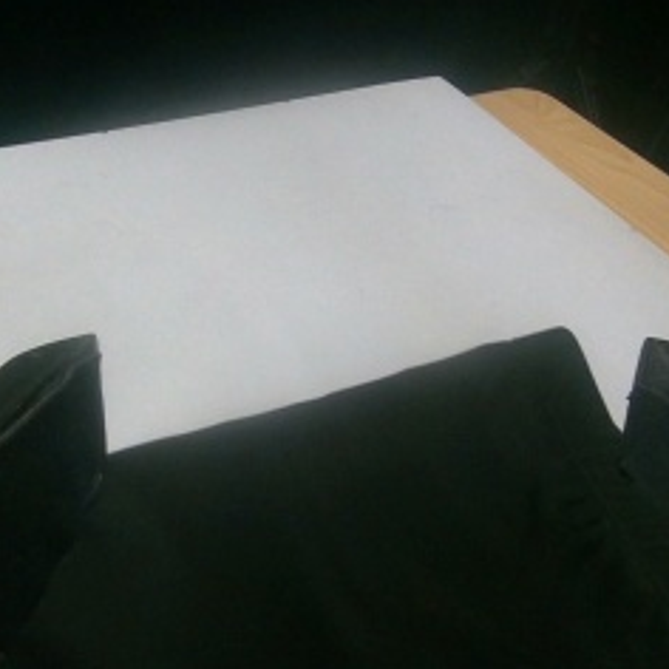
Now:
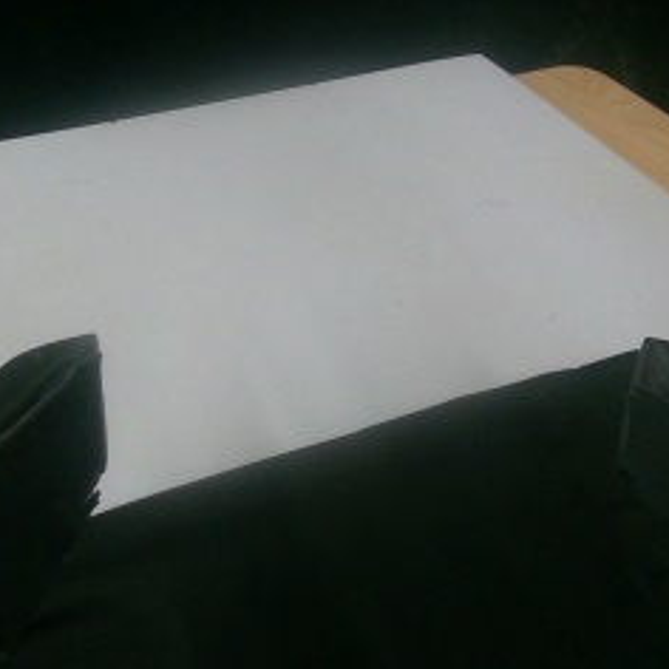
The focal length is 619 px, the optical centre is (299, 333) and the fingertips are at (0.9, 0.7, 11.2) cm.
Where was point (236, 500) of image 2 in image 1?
[213, 451]
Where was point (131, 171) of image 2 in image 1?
[124, 176]
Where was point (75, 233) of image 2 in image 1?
[73, 229]
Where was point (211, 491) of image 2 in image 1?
[192, 445]
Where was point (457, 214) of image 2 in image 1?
[413, 216]
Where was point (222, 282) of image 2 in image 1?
[204, 272]
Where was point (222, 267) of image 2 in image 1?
[205, 260]
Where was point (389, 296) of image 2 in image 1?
[350, 284]
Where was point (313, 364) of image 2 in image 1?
[280, 341]
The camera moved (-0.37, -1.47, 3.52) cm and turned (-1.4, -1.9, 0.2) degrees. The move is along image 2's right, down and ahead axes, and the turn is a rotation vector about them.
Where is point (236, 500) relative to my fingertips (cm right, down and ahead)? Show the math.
Same point in image 1: (213, 451)
Lens distortion: small
With the camera's turn undone = (213, 451) rotated by (1.4, 1.9, -0.2) degrees = (235, 435)
Parallax in y = 435 - 500 = -65 px
Pixels from centre = 435 - 333 = 102 px
Depth = (focal length * move down - pixels from centre * move ahead) / parallax = (619 * (-1.47) - 102 * 3.52) / (-65) = (-909.93 - 359.04) / (-65) = -1268.97 / (-65) = 19.5 cm
Right of the camera = (x - centre x) * depth / focal length = (236 - 299) * 19.5 / 619 = -2.0 cm
Down from the camera = (y - centre y) * depth / focal length = (500 - 333) * 19.5 / 619 = 5.3 cm
From the fingertips = (right, down, depth) - fingertips = (-2.0, 5.3, 19.5) - (0.9, 0.7, 11.2) = (-2.9, 4.6, 8.3) cm
Would the fingertips close on that exact spot? no
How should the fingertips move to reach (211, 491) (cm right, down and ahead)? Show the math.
Same point in image 1: (192, 445)
Lens distortion: small
With the camera's turn undone = (192, 445) rotated by (1.4, 1.9, -0.2) degrees = (214, 429)
Parallax in y = 429 - 491 = -62 px
Pixels from centre = 429 - 333 = 96 px
Depth = (focal length * move down - pixels from centre * move ahead) / parallax = (619 * (-1.47) - 96 * 3.52) / (-62) = (-909.93 - 337.92) / (-62) = -1247.85 / (-62) = 20.1 cm
Right of the camera = (x - centre x) * depth / focal length = (211 - 299) * 20.1 / 619 = -2.9 cm
Down from the camera = (y - centre y) * depth / focal length = (491 - 333) * 20.1 / 619 = 5.1 cm
From the fingertips = (right, down, depth) - fingertips = (-2.9, 5.1, 20.1) - (0.9, 0.7, 11.2) = (-3.8, 4.4, 8.9) cm
Would the fingertips close on that exact spot? no
